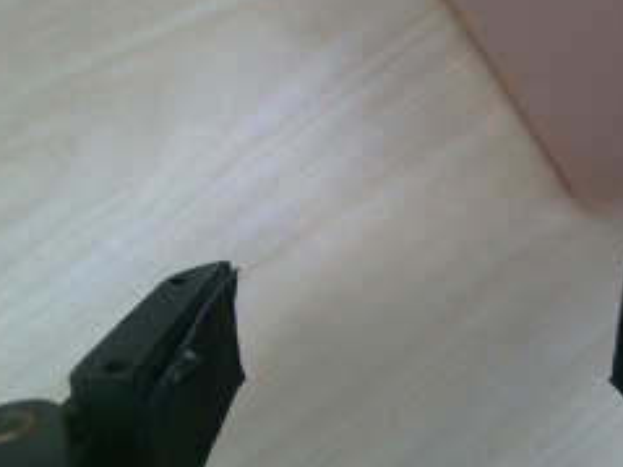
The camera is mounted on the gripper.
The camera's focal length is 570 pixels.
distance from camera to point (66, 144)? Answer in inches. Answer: 6.8 in or so.
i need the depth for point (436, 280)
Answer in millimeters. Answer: I'd say 176 mm.
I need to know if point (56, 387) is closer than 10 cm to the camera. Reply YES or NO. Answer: NO
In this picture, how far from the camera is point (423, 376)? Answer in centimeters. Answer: 17.4 cm from the camera.
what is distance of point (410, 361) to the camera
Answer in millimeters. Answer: 174 mm or so.
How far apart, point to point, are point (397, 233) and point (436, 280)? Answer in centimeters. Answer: roughly 1.9 cm
